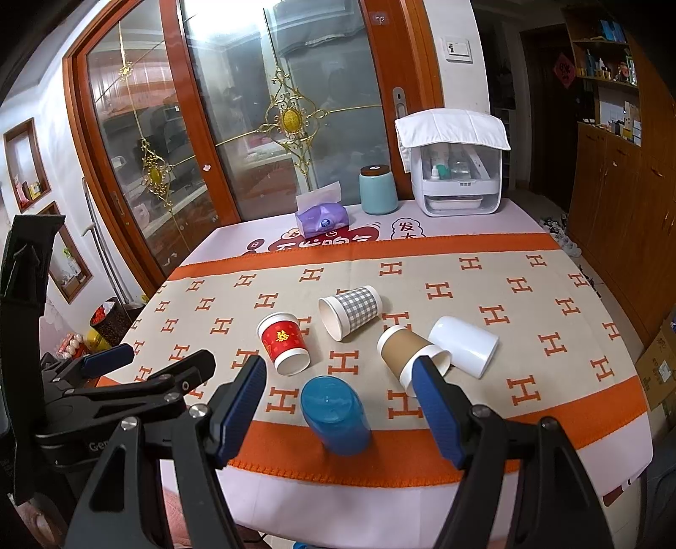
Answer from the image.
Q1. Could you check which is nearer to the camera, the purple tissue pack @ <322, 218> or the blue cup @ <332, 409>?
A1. The blue cup, it seems.

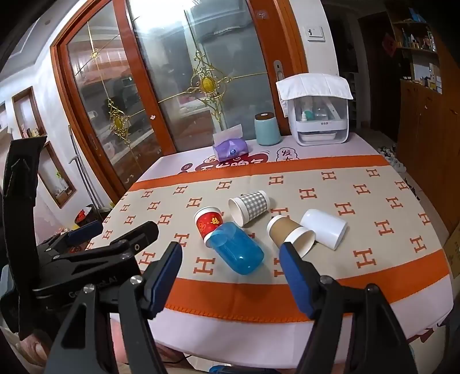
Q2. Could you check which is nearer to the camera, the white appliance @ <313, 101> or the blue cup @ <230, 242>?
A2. The blue cup, it seems.

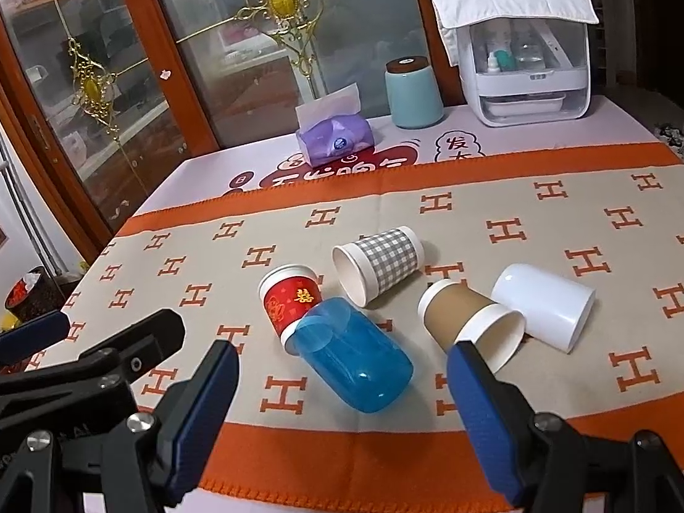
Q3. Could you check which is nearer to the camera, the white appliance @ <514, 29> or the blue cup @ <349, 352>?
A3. The blue cup, it seems.

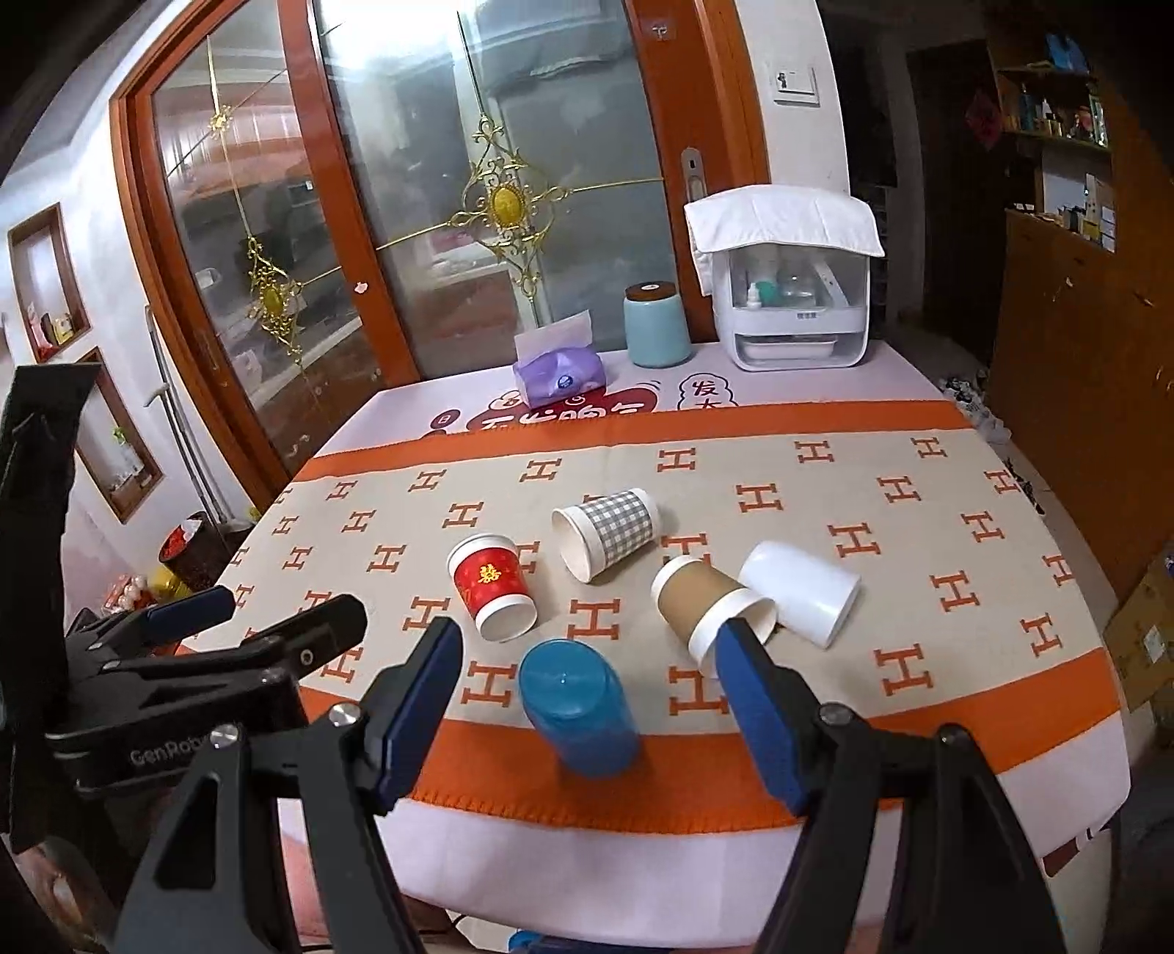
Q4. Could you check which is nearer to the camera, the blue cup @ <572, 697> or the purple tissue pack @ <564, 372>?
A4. The blue cup, it seems.

